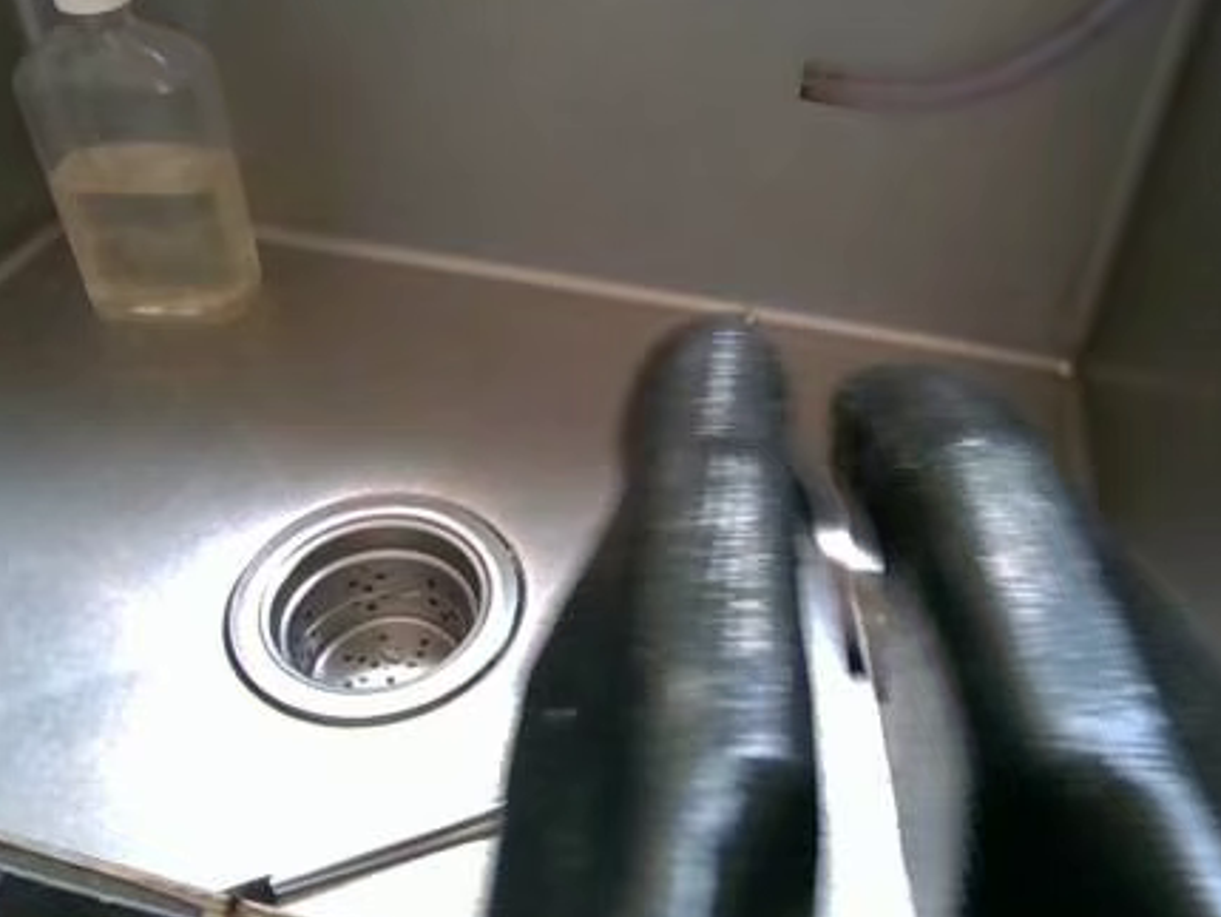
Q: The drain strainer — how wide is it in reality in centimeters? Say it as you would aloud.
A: eleven centimetres
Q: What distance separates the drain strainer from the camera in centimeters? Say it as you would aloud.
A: forty-three centimetres
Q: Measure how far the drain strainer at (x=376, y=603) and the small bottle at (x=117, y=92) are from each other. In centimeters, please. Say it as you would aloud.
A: twenty-four centimetres
